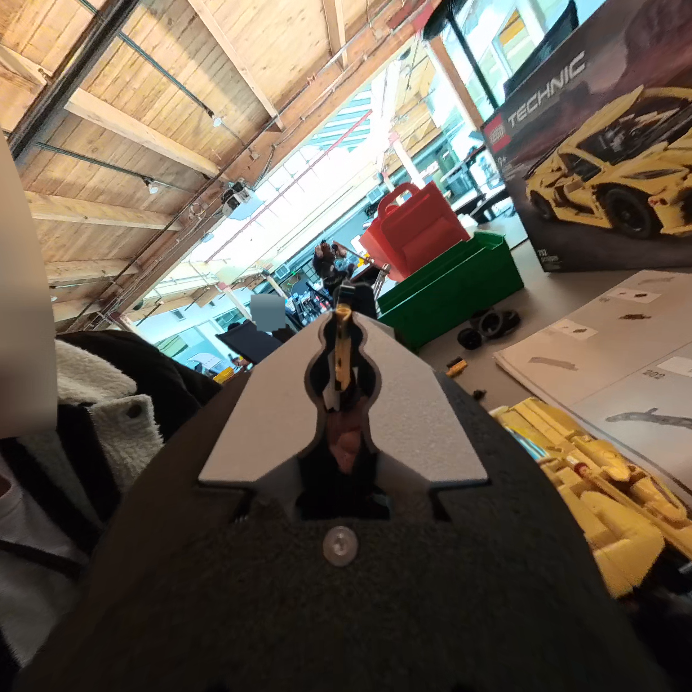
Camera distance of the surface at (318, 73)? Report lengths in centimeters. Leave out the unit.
401.8
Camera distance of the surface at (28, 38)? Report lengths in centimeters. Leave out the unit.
203.7
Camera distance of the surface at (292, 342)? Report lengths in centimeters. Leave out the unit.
10.9
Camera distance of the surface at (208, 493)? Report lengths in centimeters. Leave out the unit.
6.2
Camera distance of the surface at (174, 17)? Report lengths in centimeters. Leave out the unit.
254.0
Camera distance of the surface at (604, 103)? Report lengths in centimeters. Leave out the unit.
28.7
